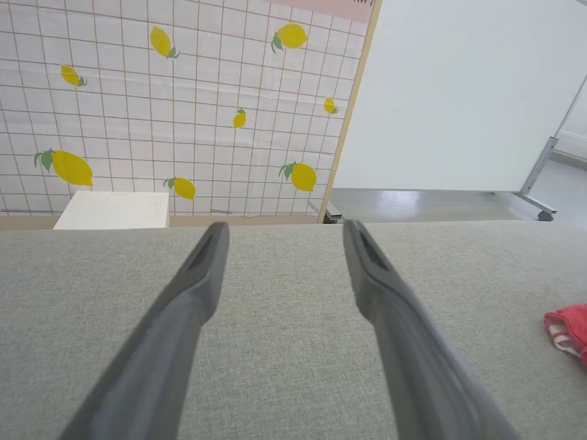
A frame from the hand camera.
Please determine how far apart the surface at (420, 84) and the white box at (113, 211) are. I need it in inches.
Around 40.4 in.
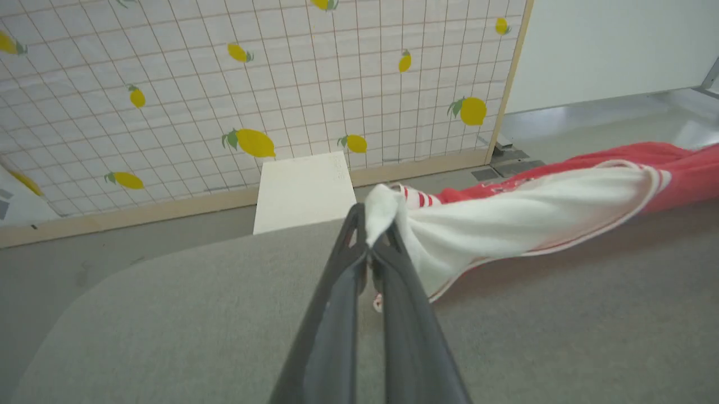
Please determine how far apart the plain white block at (304, 190) and the wood-framed lemon-print partition at (280, 84) are. I need it in inches.
Around 9.7 in.
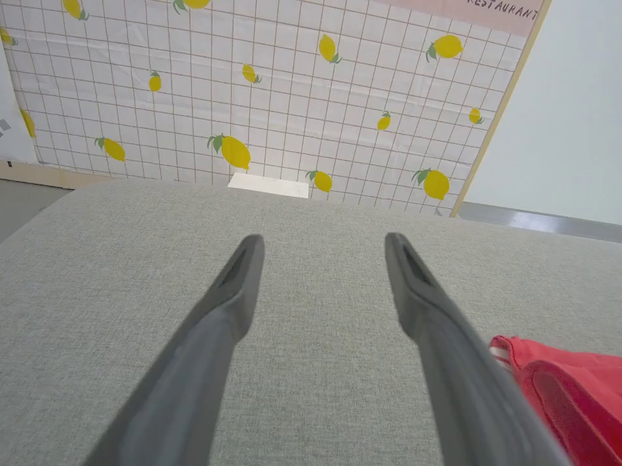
Please determine how far apart the surface at (525, 256) and the surface at (313, 210) are. I need it in inches.
Around 10.2 in.
